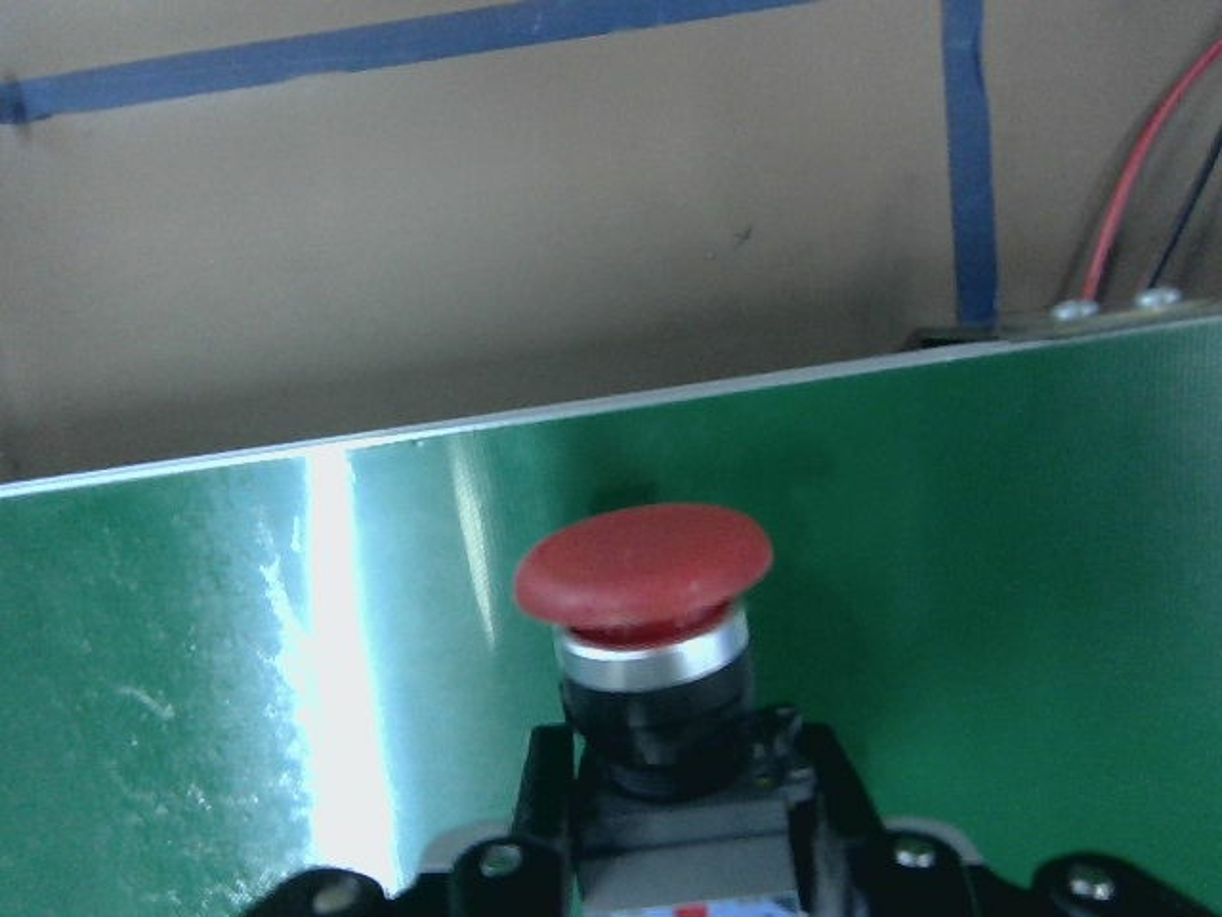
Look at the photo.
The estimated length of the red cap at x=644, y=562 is 0.043m.
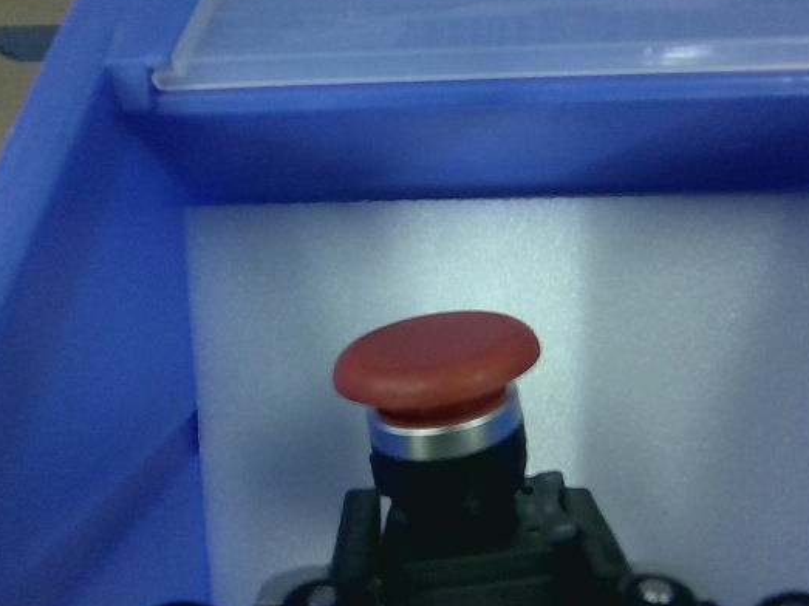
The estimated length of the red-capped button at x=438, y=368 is 0.042m.
